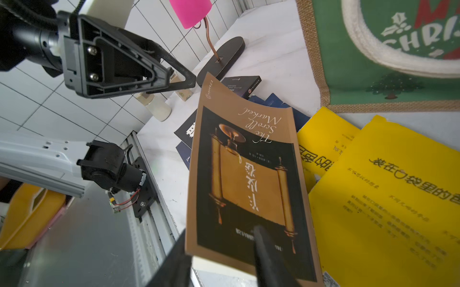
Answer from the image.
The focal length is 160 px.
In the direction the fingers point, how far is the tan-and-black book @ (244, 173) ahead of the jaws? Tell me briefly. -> Looks like 54 millimetres.
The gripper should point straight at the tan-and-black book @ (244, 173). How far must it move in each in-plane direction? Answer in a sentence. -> Slide 17 millimetres to the right and 2 millimetres up.
